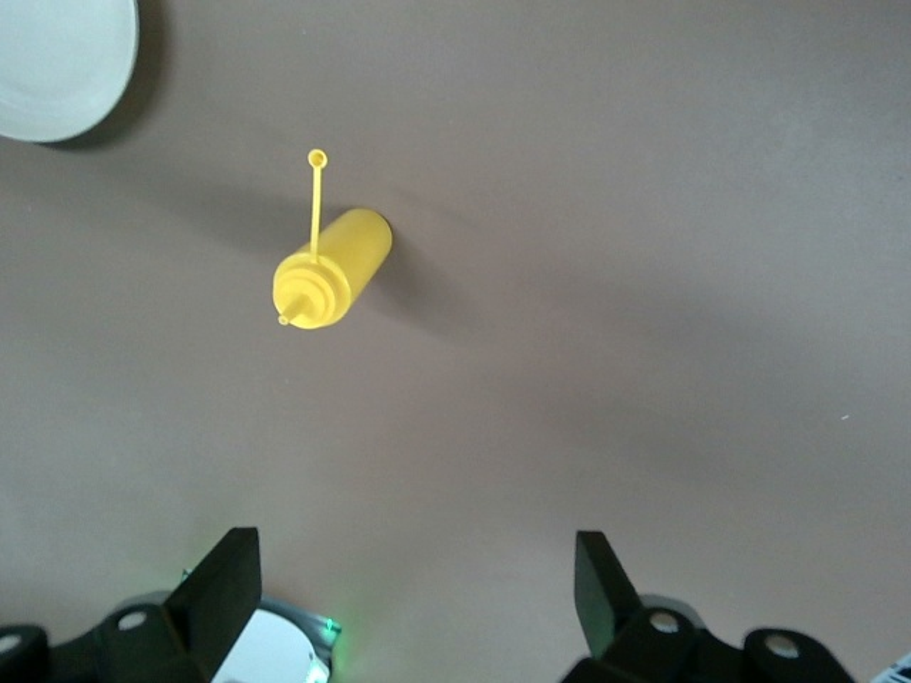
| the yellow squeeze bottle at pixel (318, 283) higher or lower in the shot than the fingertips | higher |
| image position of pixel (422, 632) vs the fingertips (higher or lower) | lower |
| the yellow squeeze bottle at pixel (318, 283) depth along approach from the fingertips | 16 cm |
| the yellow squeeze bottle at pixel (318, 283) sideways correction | left by 7 cm |
